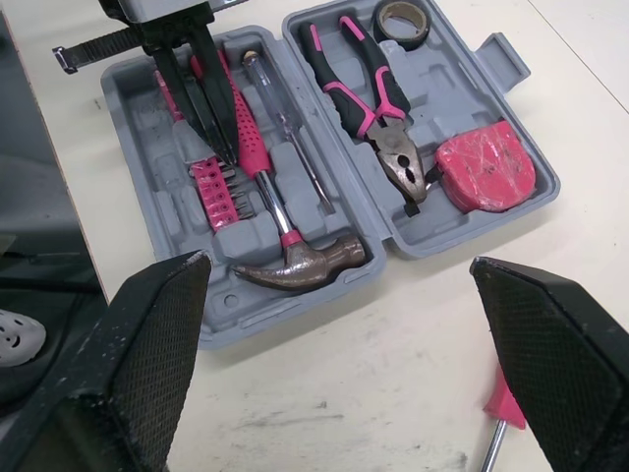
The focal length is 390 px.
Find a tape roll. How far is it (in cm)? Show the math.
Position in the image: (383, 17)
Edges: (374, 15), (428, 32)
Apparent size = √((428 − 374)² + (32 − 15)²) = 57 px
True size ≈ 4.1 cm
Distance = focal length × true size ÷ apparent size = 390 × 4.1 ÷ 57 = 28.1 cm
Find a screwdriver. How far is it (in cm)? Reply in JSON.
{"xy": [501, 407], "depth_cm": 20.5}
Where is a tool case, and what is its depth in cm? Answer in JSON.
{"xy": [455, 88], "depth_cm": 27.1}
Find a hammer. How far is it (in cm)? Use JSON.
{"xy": [309, 269], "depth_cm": 21.4}
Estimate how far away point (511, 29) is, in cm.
30.8
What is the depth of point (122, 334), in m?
0.061
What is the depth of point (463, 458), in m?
0.203
